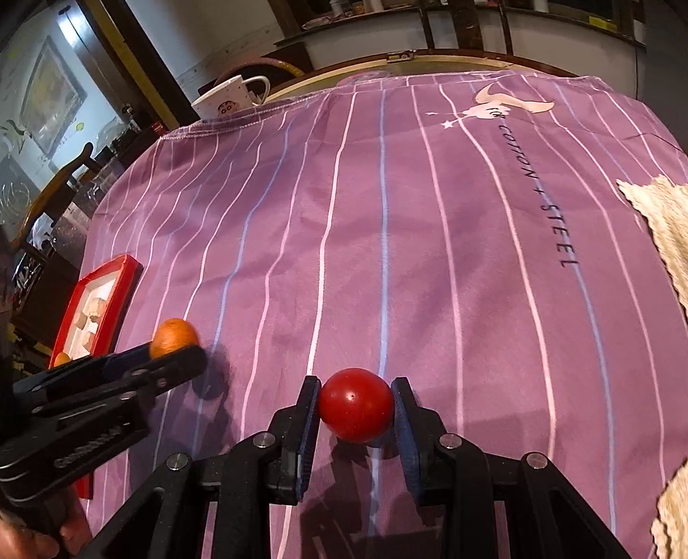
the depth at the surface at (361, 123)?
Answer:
321 millimetres
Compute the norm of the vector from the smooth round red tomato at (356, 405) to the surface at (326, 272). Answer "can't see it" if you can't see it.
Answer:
113 millimetres
